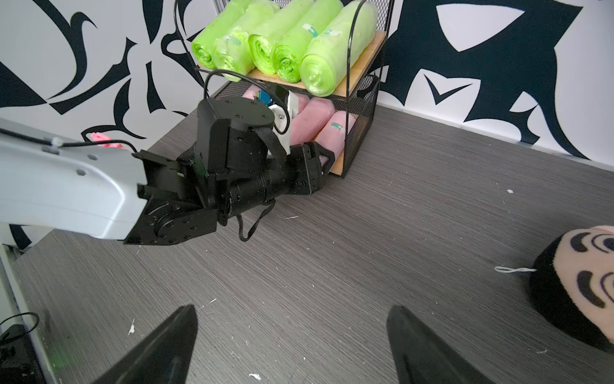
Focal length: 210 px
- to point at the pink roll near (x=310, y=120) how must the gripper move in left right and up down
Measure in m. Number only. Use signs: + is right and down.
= [0.025, -0.020]
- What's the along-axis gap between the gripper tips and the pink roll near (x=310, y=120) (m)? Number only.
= 0.370
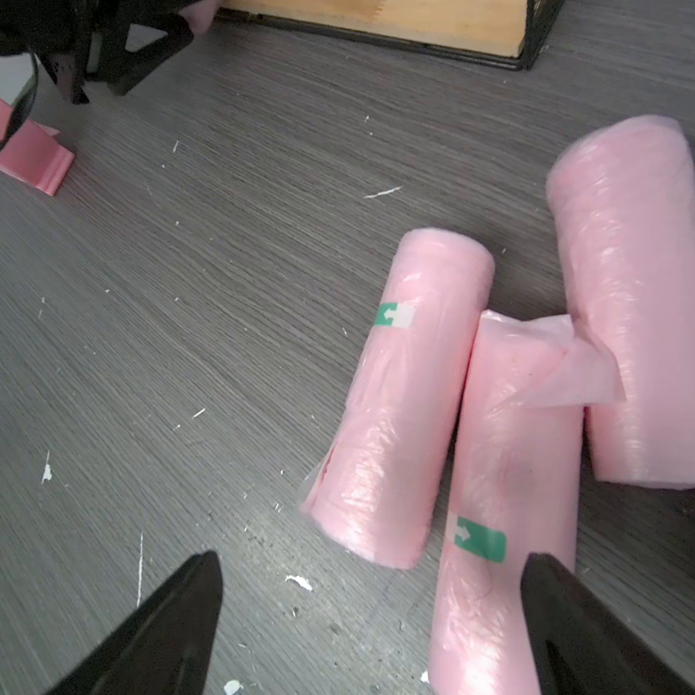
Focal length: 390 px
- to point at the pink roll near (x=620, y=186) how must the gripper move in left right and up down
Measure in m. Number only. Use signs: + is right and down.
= [0.097, -0.073]
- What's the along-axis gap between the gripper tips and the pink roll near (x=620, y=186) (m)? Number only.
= 0.106
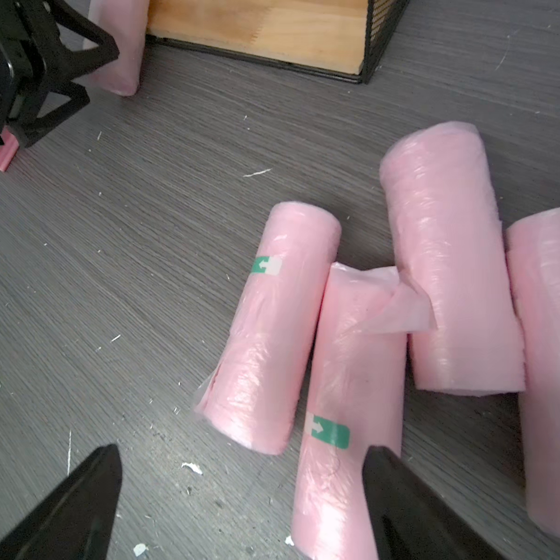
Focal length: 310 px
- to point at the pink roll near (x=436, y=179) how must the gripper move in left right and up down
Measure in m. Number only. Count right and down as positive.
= [0.103, -0.058]
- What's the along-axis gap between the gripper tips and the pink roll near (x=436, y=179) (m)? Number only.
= 0.116
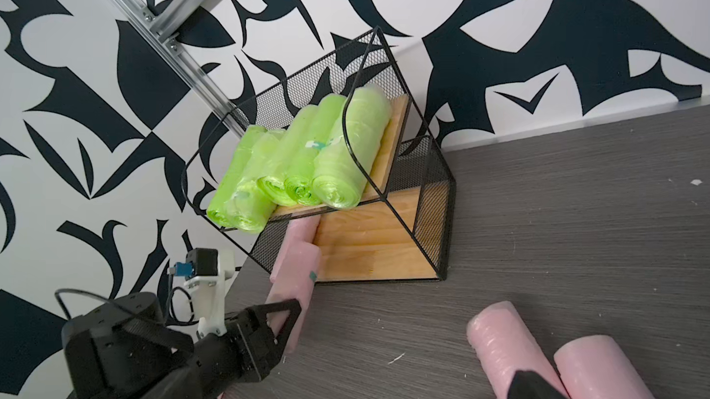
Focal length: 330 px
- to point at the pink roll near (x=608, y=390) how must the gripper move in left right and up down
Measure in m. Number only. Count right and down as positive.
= [0.180, 0.136]
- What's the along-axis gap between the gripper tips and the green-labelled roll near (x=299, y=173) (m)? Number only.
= 0.266
